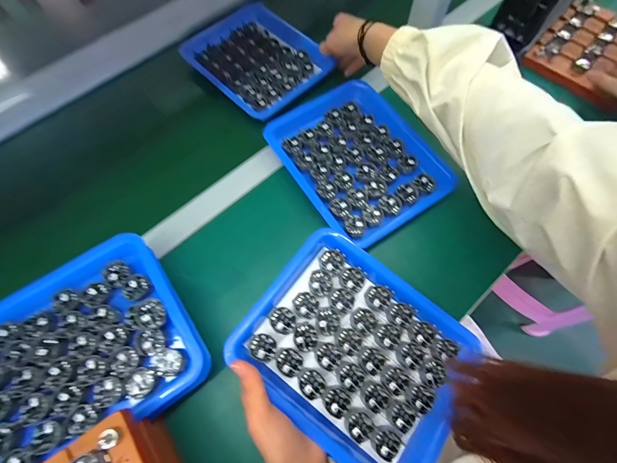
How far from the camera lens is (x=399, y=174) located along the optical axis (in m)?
0.402

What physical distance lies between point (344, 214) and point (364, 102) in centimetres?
17.8

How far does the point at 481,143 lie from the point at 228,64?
16.19 inches

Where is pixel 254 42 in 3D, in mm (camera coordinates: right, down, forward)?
(-93, -324, 518)

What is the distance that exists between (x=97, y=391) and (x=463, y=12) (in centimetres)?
104.4

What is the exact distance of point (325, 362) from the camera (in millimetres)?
303

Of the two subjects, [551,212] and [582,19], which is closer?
[551,212]

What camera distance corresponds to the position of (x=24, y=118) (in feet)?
4.511

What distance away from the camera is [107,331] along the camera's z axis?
0.303 metres

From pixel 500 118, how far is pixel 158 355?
0.389 meters

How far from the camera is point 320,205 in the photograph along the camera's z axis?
0.375m

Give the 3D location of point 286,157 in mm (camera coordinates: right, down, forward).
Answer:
(-29, -98, 399)

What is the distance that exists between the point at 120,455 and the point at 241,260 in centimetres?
21.3

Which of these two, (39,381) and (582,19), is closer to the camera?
(39,381)

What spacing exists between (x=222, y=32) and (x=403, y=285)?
0.514m

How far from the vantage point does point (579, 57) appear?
0.467 metres

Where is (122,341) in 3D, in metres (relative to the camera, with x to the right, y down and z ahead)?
(-0.184, 0.109, 0.299)

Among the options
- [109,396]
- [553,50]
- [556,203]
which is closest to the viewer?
[556,203]

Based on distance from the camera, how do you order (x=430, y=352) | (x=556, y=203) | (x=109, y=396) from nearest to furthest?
1. (x=556, y=203)
2. (x=109, y=396)
3. (x=430, y=352)

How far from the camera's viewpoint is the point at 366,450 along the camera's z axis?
0.945 ft

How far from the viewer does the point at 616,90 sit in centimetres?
39.3

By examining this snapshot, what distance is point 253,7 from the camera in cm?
54.5

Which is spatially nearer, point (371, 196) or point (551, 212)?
point (551, 212)
